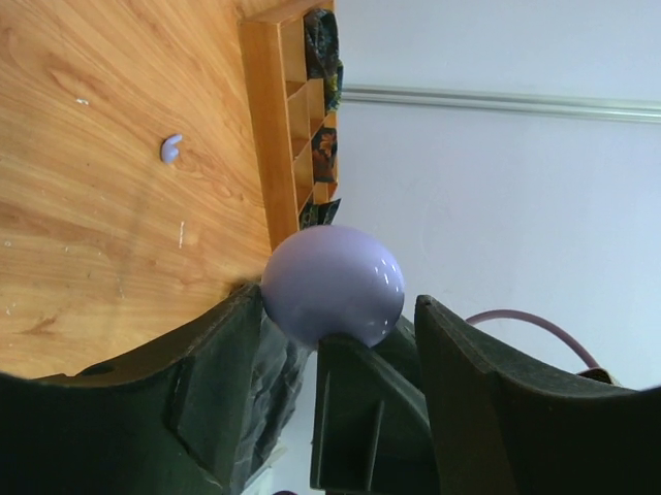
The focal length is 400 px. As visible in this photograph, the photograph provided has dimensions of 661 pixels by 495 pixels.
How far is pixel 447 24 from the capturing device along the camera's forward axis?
2.411 ft

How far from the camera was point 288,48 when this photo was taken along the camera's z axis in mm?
528

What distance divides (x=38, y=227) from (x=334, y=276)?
21.9 centimetres

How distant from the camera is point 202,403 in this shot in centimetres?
9.5

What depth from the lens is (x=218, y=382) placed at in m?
0.106

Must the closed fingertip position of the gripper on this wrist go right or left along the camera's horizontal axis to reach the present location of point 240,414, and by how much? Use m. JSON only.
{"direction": "left", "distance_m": 0.031}

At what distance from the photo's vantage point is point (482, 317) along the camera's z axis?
2.516 feet

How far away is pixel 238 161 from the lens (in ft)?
1.623

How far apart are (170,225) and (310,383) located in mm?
536

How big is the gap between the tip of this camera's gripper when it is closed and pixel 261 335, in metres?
0.377

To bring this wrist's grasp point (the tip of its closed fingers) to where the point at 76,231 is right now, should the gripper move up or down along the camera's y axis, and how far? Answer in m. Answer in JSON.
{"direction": "up", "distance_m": 0.032}

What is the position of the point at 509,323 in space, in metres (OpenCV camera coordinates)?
(0.330, 0.138, 0.766)

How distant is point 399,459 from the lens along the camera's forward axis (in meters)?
0.174

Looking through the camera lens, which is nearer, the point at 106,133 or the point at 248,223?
the point at 106,133

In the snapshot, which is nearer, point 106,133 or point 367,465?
point 367,465

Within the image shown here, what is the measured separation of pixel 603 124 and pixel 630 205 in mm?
174

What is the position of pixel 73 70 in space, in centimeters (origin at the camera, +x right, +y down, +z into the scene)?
(-16.8, -11.6, 25.5)

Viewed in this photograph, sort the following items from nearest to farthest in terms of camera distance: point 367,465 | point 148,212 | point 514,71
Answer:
point 367,465
point 148,212
point 514,71

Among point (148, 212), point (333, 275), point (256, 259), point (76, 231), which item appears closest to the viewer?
point (333, 275)

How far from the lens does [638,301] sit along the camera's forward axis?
2.395 ft

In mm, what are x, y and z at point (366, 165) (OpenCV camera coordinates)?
(63, -185, 873)

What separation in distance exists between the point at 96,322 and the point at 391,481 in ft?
0.809

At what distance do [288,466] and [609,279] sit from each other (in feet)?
2.346

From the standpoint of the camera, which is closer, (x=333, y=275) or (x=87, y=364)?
(x=333, y=275)

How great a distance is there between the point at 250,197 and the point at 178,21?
0.777ft

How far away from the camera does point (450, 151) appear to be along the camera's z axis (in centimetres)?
84.7

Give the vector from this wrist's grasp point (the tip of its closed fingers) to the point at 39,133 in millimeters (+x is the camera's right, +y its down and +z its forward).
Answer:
(-176, -89, 88)
